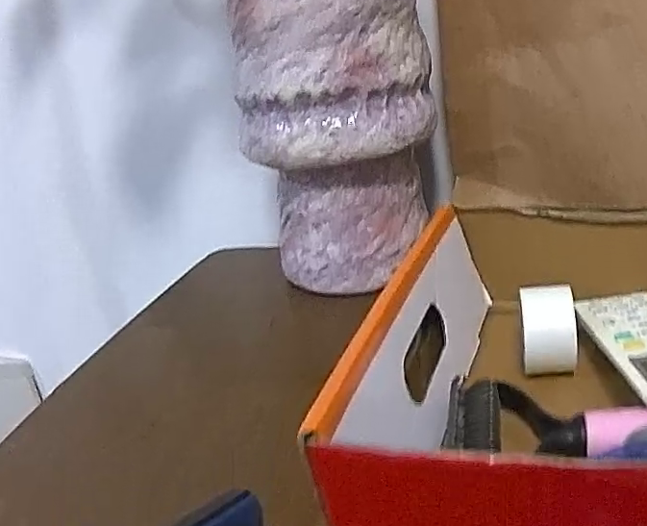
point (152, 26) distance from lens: 23.8 in
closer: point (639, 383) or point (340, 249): Point (639, 383)
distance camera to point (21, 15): 26.0 in
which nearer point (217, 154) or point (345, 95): Point (345, 95)
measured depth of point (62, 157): 27.8 in
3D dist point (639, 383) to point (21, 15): 26.1 in
